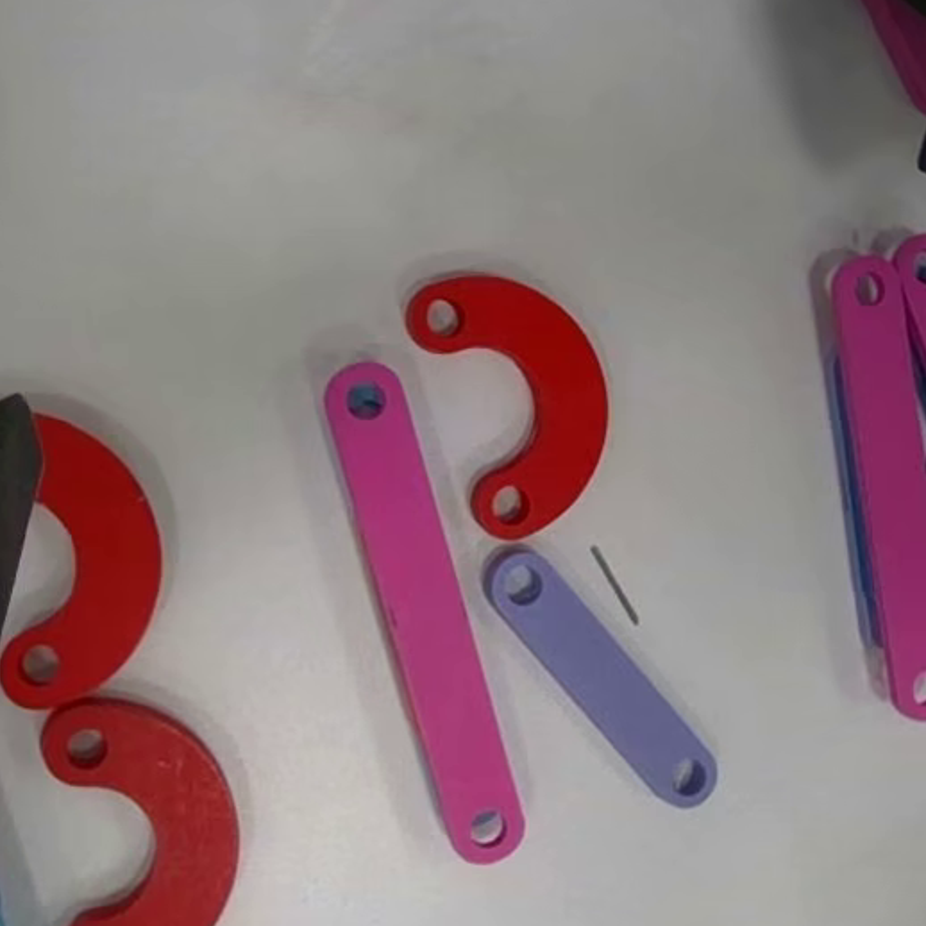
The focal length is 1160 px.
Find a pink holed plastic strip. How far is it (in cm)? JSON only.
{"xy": [370, 426], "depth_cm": 28.3}
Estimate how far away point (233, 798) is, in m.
0.289
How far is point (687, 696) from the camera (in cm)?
31.6
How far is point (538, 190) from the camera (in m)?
0.303
